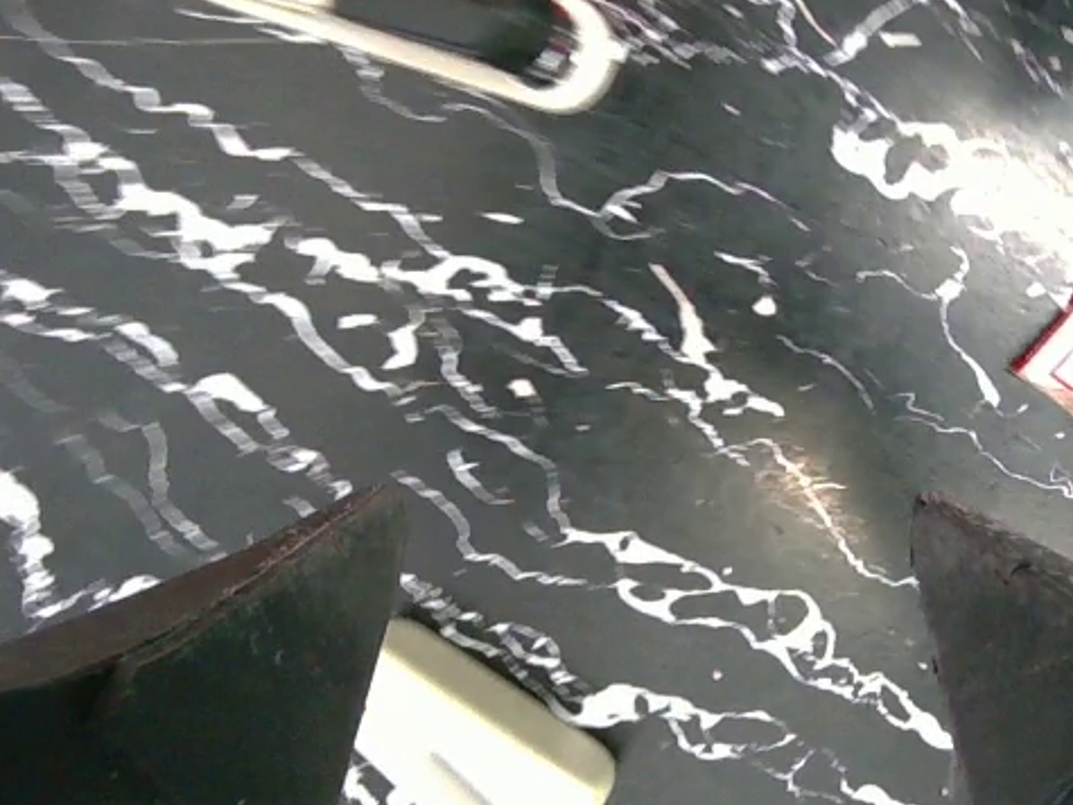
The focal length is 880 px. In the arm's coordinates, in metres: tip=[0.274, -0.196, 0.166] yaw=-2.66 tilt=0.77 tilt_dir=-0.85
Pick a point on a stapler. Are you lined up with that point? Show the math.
Stapler: pixel (441, 10)
Going straight down, the gripper lands at: (757, 397)
Error right in the image ≈ -0.087 m
Error up in the image ≈ 0.114 m
Image right, in the arm's axes = (cos(yaw), sin(yaw)) = (cos(-2.66), sin(-2.66)) = (-0.886, -0.463)
Image up, in the arm's axes = (-sin(yaw), cos(yaw)) = (0.463, -0.886)
Move = error right * image right + error up * image up = -0.087 * (-0.886, -0.463) + 0.114 * (0.463, -0.886) = (0.130, -0.061) m
New position = tip + move = (0.274, -0.196) + (0.130, -0.061) = (0.404, -0.257) m
Length of the move = sqrt(0.130^2 + (-0.061)^2) = 0.144 m
Lined up (within 0.02 m)? 0.144 >= 0.02, so no
